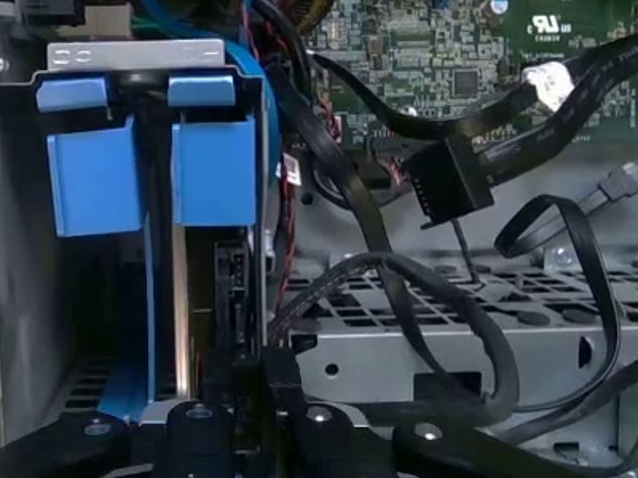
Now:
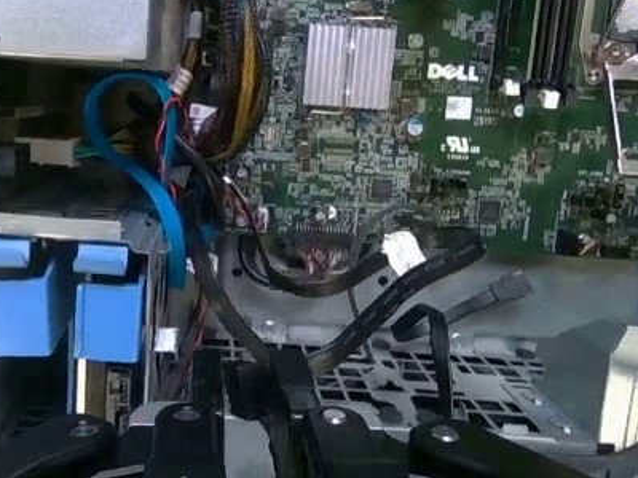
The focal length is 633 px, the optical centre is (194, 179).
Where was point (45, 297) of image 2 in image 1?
[129, 150]
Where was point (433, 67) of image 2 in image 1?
out of view
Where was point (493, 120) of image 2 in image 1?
out of view
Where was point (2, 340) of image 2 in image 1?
[76, 212]
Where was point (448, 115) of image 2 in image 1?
out of view
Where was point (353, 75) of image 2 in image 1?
out of view
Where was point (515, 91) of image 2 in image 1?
out of view
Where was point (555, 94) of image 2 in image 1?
out of view
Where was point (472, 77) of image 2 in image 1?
out of view
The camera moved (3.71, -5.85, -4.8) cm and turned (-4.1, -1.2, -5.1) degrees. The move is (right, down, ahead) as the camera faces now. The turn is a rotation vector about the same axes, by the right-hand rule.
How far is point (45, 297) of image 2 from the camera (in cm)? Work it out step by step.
Match in image 1: (129, 150)
Lens distortion: small
Without the rotation = (129, 150) rotated by (4.1, 1.2, 5.1) degrees = (147, 99)
Shift in y = 99 − 297 = -198 px
Pixels from centre = 99 − 179 = -80 px
Depth = (focal length × move down − pixels from centre × move ahead) / shift = (633 × (-5.85) − (-80) × (-4.8)) / (-198) = (-3703.05 − 384) / (-198) = -4087.05 / (-198) = 20.6 cm
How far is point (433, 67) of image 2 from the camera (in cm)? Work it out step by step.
Match in image 1: out of view, so can't triangulate
Depth by eye ≈ 32.1 cm
